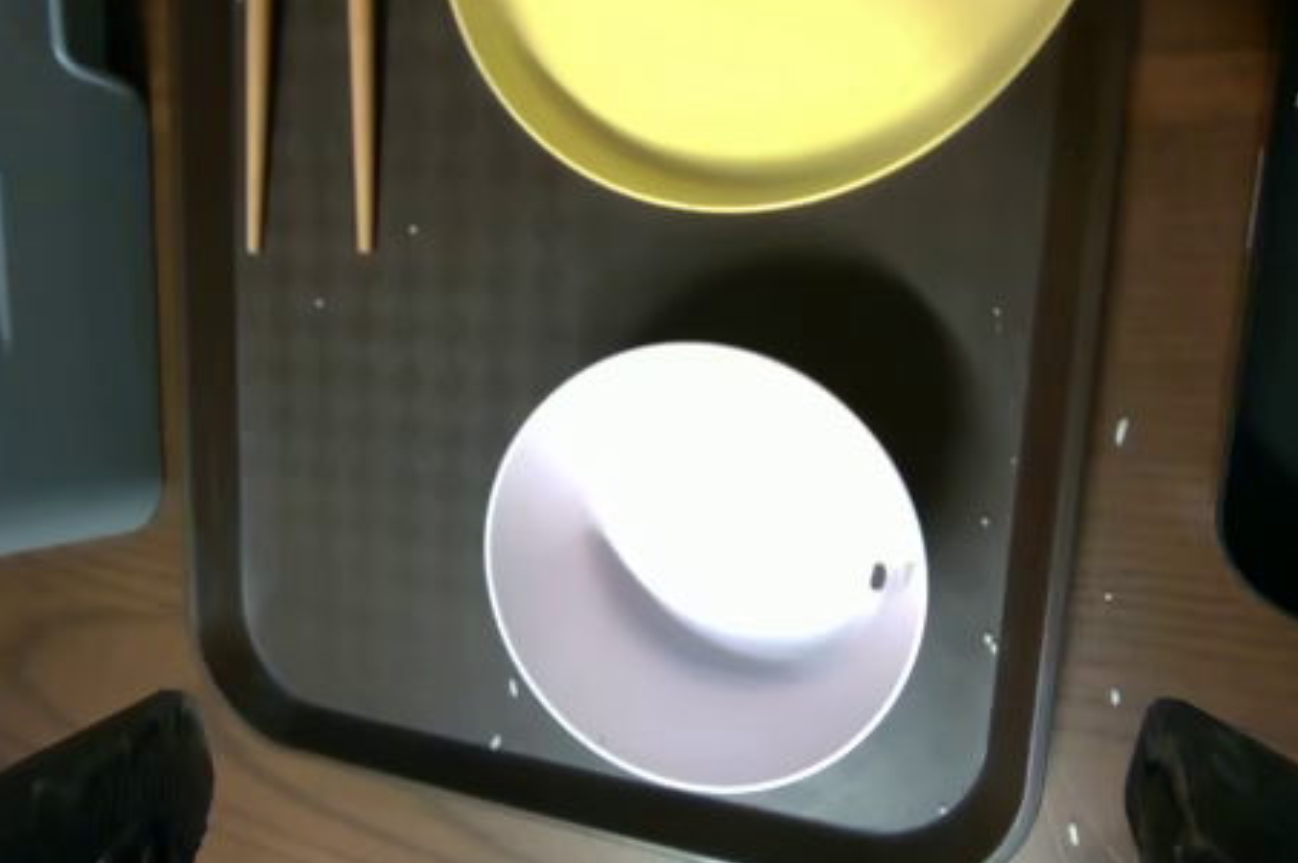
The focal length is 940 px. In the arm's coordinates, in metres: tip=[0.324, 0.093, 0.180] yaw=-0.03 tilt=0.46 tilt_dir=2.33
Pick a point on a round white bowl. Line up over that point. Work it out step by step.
Round white bowl: pixel (709, 573)
Going straight down, the gripper lands at: (871, 494)
Gap right in the image ≈ -0.048 m
Gap up in the image ≈ -0.028 m
Image right, in the arm's axes = (cos(yaw), sin(yaw)) = (cos(-0.03), sin(-0.03)) = (1.000, -0.030)
Image up, in the arm's axes = (-sin(yaw), cos(yaw)) = (0.030, 1.000)
Move = gap right × image right + gap up × image up = -0.048 × (1.000, -0.030) + (-0.028) × (0.030, 1.000) = (-0.049, -0.027) m
Goal = tip + move = (0.324, 0.093) + (-0.049, -0.027) = (0.275, 0.066) m
Length of the move = √((-0.049)² + (-0.027)²) = 0.056 m
Already lined up (within 0.02 m)? 0.056 ≥ 0.02, so no
